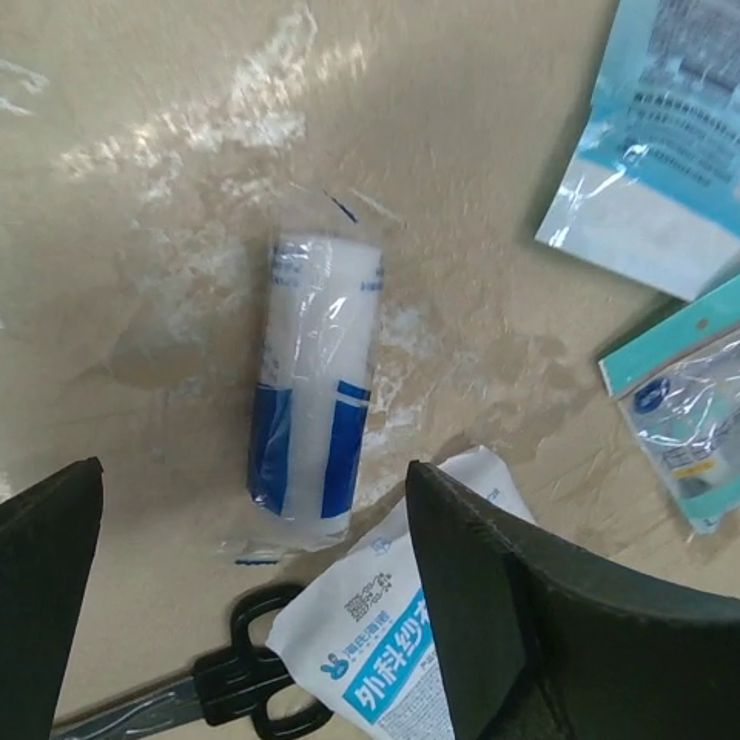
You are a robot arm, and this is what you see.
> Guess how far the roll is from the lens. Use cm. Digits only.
15.9
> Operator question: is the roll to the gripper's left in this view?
Nope.
